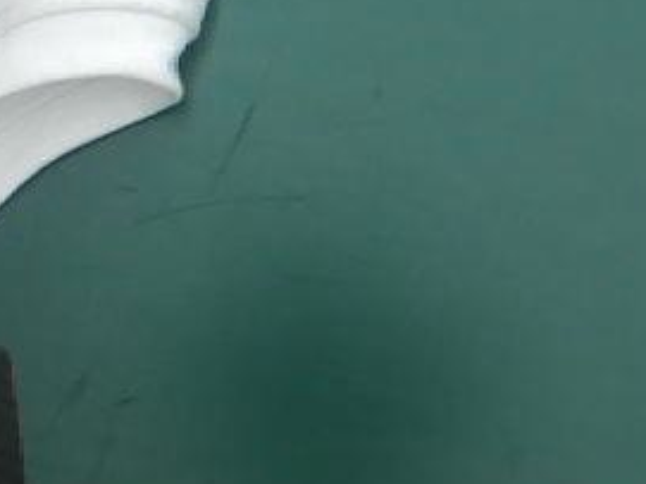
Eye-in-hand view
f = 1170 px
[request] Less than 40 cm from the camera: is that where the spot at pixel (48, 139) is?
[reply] Yes
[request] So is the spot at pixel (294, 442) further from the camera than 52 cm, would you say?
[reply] No
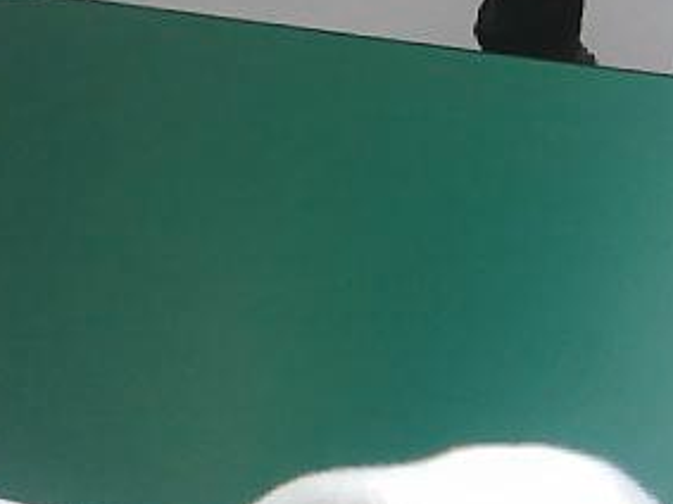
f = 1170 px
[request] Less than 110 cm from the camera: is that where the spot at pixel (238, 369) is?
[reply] Yes
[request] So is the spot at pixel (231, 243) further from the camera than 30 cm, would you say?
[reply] Yes
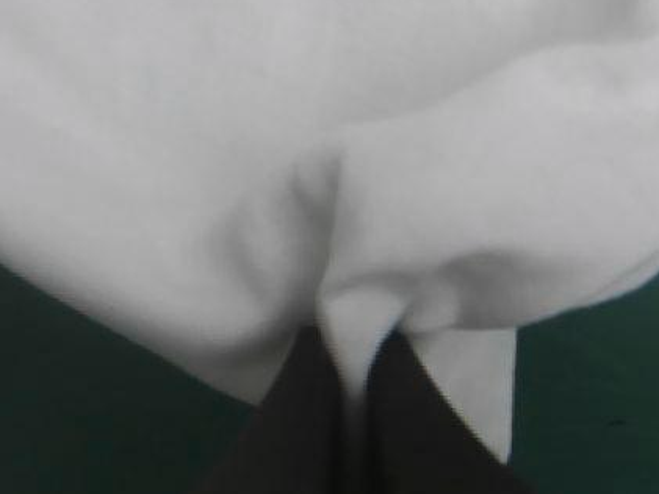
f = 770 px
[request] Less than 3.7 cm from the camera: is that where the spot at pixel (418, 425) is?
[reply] No
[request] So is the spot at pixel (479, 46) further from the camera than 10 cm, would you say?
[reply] Yes
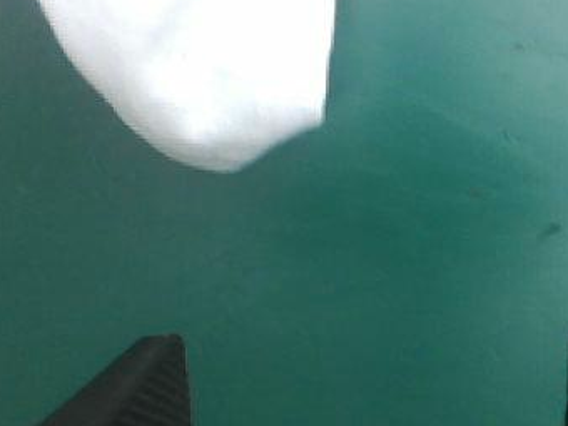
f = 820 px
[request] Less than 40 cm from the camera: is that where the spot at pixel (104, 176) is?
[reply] Yes
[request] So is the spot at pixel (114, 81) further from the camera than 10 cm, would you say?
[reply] Yes
